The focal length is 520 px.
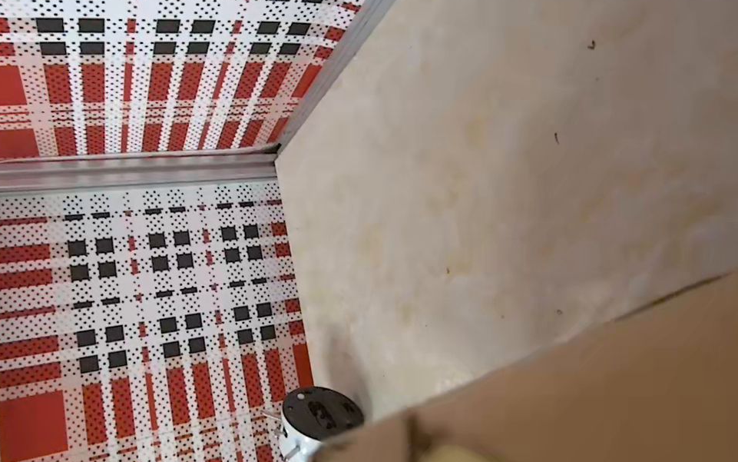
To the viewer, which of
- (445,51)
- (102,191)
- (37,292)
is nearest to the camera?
(445,51)

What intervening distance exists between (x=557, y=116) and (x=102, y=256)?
1.840 ft

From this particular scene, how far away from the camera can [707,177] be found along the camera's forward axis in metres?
0.254

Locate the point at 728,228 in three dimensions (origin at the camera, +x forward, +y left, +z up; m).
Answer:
(0.249, -0.152, 0.000)

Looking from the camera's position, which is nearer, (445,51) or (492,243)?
(492,243)

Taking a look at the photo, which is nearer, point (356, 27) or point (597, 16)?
point (597, 16)

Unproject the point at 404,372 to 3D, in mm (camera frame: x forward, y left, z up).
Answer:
(473, -29, -120)

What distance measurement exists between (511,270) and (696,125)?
5.17 inches

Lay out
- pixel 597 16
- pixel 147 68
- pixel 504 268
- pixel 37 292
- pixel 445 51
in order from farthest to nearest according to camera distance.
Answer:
pixel 37 292 → pixel 147 68 → pixel 445 51 → pixel 504 268 → pixel 597 16

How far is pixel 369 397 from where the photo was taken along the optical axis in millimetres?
532

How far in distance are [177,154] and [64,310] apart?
24.4 centimetres

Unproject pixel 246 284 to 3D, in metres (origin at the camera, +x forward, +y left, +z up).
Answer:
(0.719, 0.178, -0.072)

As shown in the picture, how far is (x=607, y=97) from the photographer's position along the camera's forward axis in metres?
0.292

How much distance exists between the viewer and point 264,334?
71.1 centimetres

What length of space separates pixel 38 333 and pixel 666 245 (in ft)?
2.068

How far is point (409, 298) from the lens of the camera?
459mm

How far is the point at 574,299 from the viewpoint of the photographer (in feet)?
1.038

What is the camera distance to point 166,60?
51.4cm

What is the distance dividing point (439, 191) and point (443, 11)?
0.123 meters

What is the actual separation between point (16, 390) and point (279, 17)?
496mm

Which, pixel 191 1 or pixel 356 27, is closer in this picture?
pixel 191 1

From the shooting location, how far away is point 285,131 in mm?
724

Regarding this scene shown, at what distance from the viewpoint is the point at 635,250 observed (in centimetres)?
28.5
